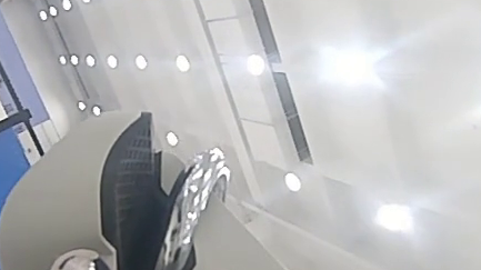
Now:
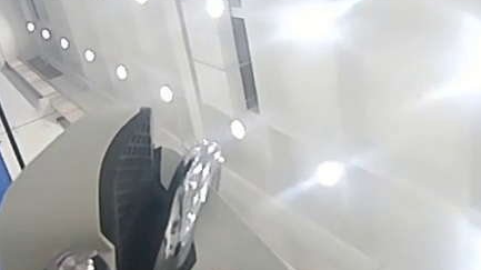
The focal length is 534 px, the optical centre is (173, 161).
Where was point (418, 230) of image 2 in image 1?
out of view
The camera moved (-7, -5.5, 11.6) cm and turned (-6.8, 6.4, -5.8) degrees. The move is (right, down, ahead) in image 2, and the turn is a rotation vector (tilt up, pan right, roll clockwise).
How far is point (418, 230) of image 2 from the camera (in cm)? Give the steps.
Same point in image 1: out of view, so can't triangulate
Estimated depth ≈ 603.7 cm
